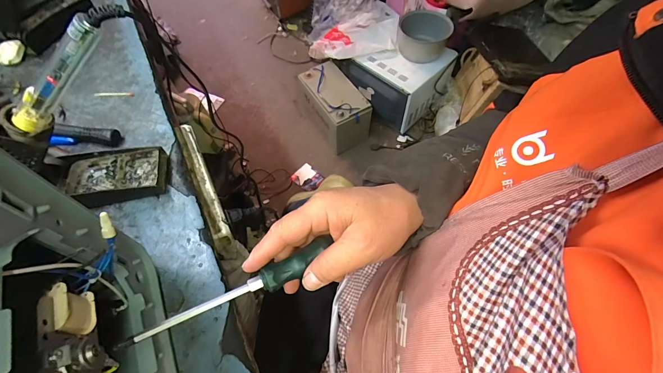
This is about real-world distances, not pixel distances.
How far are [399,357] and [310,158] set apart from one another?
4.031 ft

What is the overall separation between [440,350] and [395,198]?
122 mm

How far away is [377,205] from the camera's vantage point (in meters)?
0.272

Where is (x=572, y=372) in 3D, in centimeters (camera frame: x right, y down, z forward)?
(10.0, 7.7, 13.2)

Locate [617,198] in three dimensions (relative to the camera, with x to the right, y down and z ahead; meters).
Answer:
(0.149, 0.006, 0.166)

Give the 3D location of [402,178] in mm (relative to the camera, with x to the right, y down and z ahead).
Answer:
(64, -7, 290)

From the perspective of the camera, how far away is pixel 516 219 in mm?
210

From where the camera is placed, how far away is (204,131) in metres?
1.302

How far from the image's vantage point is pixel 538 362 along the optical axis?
15.5 cm

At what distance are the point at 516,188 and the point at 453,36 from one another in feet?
4.428

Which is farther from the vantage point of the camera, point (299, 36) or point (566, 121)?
point (299, 36)

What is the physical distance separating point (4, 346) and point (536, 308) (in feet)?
0.855

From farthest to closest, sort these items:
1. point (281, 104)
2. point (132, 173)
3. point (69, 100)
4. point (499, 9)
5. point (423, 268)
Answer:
point (281, 104), point (499, 9), point (69, 100), point (132, 173), point (423, 268)

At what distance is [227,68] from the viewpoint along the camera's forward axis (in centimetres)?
177.5

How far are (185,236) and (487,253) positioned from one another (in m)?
0.344

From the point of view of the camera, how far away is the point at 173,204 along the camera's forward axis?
1.402 feet

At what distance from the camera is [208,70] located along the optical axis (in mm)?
1726

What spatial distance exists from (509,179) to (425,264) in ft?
0.312

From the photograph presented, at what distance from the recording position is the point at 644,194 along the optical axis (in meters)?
0.155

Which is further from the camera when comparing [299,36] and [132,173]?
[299,36]

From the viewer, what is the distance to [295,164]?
143.3cm

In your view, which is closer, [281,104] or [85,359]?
[85,359]

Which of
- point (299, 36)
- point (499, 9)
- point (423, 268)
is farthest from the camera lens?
point (299, 36)
